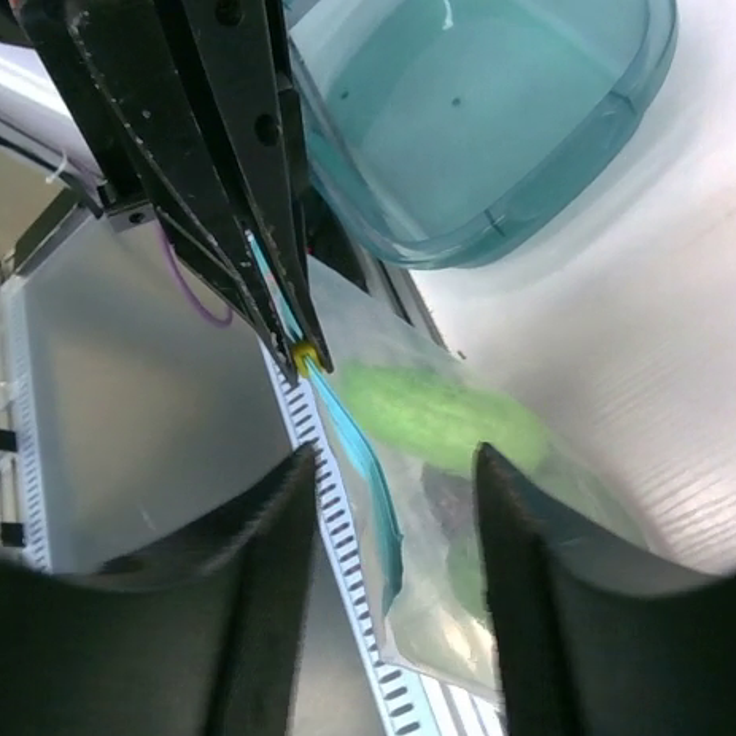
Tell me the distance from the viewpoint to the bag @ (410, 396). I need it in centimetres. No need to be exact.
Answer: Estimated at 34cm.
